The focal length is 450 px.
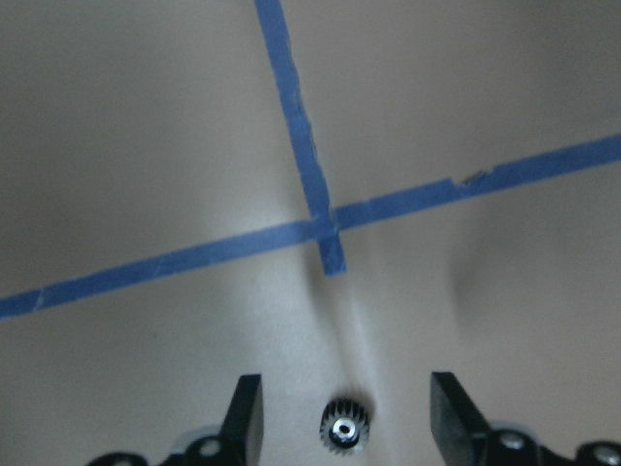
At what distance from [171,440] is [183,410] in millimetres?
18

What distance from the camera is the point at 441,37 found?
17.5 centimetres

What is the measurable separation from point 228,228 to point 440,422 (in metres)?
0.113

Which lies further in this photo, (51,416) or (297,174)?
(51,416)

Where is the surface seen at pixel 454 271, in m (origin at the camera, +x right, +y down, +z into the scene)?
(0.061, 0.016, 0.191)

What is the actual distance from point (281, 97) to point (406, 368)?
0.422ft

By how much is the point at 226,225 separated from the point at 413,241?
0.081 meters

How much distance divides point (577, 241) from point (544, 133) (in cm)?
4.6

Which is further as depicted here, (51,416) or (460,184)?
(51,416)

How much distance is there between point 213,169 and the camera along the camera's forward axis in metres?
0.194

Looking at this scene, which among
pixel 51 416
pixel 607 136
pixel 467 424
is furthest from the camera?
pixel 51 416

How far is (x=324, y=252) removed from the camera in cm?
19.5

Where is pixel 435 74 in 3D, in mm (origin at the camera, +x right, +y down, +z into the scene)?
(49, -62, 178)

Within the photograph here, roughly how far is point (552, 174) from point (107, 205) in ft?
0.617

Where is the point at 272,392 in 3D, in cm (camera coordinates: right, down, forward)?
(-1.8, 7.4, 20.9)

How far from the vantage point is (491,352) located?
7.69 inches

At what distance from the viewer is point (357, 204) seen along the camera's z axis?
0.190 meters

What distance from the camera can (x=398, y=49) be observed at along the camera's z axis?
178mm

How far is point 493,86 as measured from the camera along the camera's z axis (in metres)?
0.177

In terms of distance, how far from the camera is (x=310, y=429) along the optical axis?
0.692ft

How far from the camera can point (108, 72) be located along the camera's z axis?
0.629 ft

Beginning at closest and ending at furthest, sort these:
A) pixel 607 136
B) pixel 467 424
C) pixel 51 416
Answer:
1. pixel 467 424
2. pixel 607 136
3. pixel 51 416
